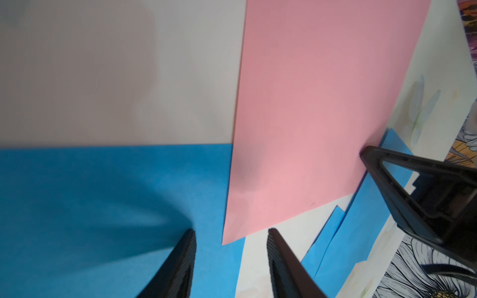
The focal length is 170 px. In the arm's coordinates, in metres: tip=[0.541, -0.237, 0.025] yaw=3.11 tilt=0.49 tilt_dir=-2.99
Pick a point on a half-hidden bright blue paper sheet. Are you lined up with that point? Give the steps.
Half-hidden bright blue paper sheet: at (98, 209)
Where the gripper would land: (225, 224)
Gap right in the image ≈ -0.055 m
Gap up in the image ≈ 0.034 m
Image right, in the arm's axes = (cos(yaw), sin(yaw)) = (cos(3.11), sin(3.11)) = (-1.000, 0.032)
Image up, in the arm's axes = (-sin(yaw), cos(yaw)) = (-0.032, -1.000)
Move = gap right * image right + gap up * image up = -0.055 * (-1.000, 0.032) + 0.034 * (-0.032, -1.000) = (0.054, -0.036) m
Goal = tip + move = (0.541, -0.237) + (0.054, -0.036) = (0.595, -0.273) m
Length of the move = sqrt(0.054^2 + (-0.036)^2) = 0.065 m
Lined up (within 0.02 m)? 0.065 >= 0.02, so no
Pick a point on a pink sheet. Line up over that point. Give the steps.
Pink sheet: at (327, 54)
Where the gripper would land: (225, 224)
Gap right in the image ≈ 0.067 m
Gap up in the image ≈ 0.091 m
Image right, in the arm's axes = (cos(yaw), sin(yaw)) = (cos(3.11), sin(3.11)) = (-1.000, 0.032)
Image up, in the arm's axes = (-sin(yaw), cos(yaw)) = (-0.032, -1.000)
Move = gap right * image right + gap up * image up = 0.067 * (-1.000, 0.032) + 0.091 * (-0.032, -1.000) = (-0.070, -0.089) m
Goal = tip + move = (0.541, -0.237) + (-0.070, -0.089) = (0.471, -0.326) m
Length of the move = sqrt((-0.070)^2 + (-0.089)^2) = 0.113 m
Lined up already (within 0.02 m)? 0.113 >= 0.02, so no
